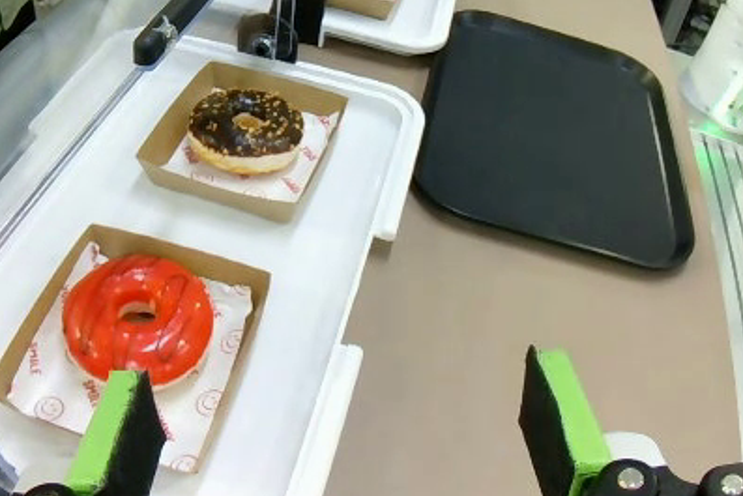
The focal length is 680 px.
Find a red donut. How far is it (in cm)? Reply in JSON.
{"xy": [141, 311], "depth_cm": 43.4}
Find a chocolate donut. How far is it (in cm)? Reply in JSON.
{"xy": [244, 131], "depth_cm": 56.4}
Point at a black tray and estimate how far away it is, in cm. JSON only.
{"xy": [547, 143], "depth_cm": 66.1}
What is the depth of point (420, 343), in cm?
46.8
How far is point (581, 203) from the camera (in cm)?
60.0
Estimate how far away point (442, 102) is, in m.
0.693
